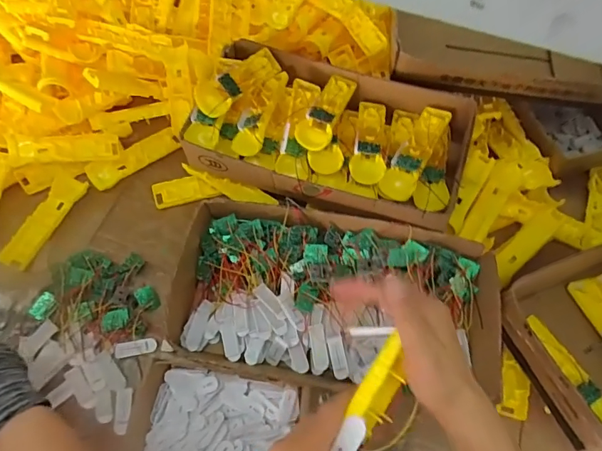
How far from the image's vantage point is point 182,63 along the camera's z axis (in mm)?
756

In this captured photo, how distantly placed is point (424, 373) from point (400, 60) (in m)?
0.520

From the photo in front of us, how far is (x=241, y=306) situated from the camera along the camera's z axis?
59.7 cm

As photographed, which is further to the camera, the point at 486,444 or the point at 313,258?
the point at 313,258

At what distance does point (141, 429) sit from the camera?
0.536 m

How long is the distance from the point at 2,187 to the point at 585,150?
3.143ft

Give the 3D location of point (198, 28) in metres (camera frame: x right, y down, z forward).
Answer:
(-0.187, -0.360, 0.807)

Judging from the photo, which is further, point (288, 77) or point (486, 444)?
point (288, 77)

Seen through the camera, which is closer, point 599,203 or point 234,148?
point 234,148

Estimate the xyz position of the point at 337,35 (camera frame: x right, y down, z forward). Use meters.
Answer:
(0.065, -0.342, 0.788)

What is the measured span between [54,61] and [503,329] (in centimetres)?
81.6

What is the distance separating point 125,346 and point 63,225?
219mm

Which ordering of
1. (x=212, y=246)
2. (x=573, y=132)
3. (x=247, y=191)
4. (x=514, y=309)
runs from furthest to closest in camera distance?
(x=573, y=132), (x=247, y=191), (x=212, y=246), (x=514, y=309)

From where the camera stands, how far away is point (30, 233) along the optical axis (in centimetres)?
65.4

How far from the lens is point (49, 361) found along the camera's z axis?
606 mm

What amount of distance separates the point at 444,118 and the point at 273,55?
290mm

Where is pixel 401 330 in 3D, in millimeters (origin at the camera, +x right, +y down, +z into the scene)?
(76, 80, 329)

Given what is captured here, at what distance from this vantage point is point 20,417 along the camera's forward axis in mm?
413

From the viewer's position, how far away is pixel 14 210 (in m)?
0.687

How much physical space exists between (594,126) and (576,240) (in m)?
0.245

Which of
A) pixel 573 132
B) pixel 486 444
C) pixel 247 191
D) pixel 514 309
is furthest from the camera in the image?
pixel 573 132

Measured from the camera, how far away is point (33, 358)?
23.66 inches

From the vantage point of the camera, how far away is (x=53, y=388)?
0.603 m
